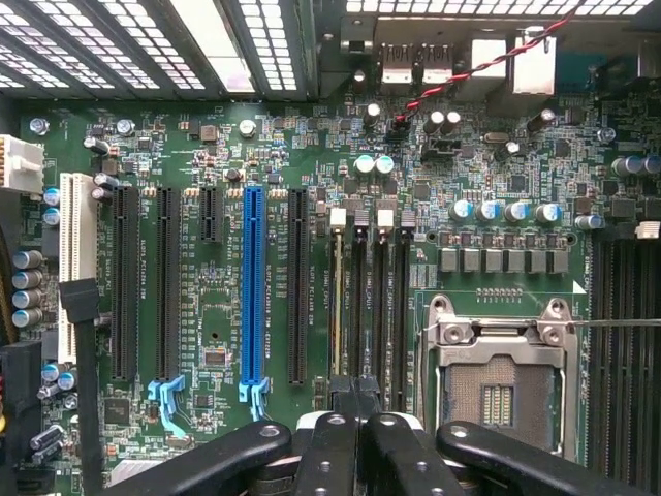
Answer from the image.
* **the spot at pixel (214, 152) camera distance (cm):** 19.3
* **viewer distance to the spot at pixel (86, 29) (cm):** 13.2
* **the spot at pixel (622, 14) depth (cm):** 15.6
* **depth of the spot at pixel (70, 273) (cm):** 18.1
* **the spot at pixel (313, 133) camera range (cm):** 19.4
